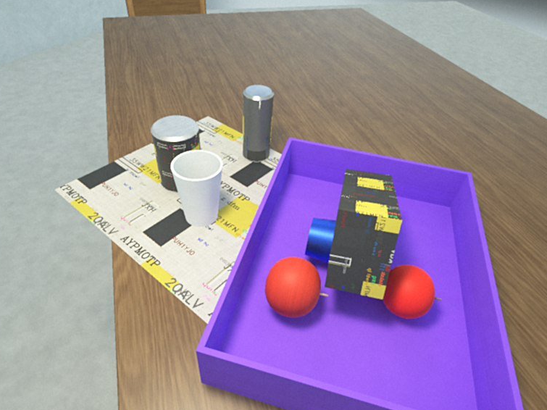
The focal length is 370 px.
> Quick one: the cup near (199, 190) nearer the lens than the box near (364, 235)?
Nope
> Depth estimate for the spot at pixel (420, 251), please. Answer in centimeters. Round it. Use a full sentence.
The spot at pixel (420, 251) lies at roughly 56 cm from the camera.
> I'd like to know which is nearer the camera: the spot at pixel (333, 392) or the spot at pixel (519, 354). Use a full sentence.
In this photo, of the spot at pixel (333, 392) and the spot at pixel (519, 354), the one closer to the camera is the spot at pixel (333, 392).
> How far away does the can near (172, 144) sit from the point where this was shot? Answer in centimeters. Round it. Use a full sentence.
The z-distance from the camera to the can near (172, 144) is 56 cm.
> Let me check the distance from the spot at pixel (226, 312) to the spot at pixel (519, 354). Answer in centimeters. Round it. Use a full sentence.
A string stretched from the spot at pixel (226, 312) to the spot at pixel (519, 354) would measure 36 cm.
